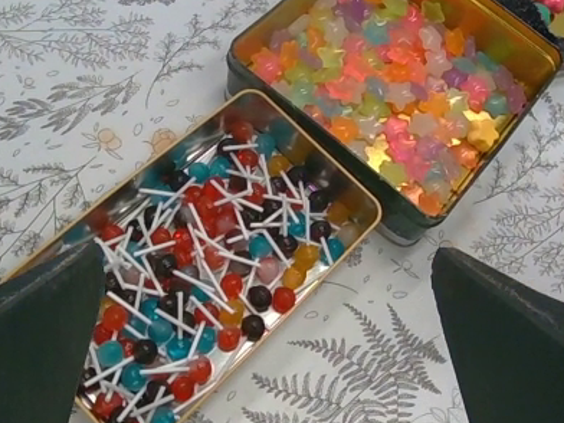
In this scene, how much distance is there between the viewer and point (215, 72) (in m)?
0.401

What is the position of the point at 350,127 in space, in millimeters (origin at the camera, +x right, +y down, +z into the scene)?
(47, -58, 385)

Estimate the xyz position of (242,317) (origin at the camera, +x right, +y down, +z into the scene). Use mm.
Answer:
(-23, 62, 334)

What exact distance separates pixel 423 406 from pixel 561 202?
181 mm

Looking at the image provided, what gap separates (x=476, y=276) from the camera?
0.398ft

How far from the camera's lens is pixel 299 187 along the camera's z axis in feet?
1.184

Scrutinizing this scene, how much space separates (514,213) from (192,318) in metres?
0.234

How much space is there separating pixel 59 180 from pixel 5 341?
280mm

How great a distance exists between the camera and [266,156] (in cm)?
37.2

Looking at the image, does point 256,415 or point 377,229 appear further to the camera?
point 377,229

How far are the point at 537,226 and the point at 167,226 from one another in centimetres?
25.4

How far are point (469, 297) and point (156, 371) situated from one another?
0.222 meters

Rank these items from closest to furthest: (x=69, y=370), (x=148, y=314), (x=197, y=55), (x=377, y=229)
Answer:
(x=69, y=370)
(x=148, y=314)
(x=377, y=229)
(x=197, y=55)

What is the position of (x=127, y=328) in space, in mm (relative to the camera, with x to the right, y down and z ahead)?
(-86, 65, 315)

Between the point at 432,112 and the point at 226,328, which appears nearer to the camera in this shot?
the point at 226,328

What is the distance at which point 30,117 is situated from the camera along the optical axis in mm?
369

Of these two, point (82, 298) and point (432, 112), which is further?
point (432, 112)

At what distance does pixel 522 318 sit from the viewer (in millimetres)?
98

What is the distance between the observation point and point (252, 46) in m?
0.377

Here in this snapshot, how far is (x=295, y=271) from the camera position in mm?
342

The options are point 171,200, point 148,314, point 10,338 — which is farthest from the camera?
point 171,200

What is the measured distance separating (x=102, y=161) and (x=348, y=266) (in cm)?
17.4

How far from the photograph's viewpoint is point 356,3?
1.368 ft
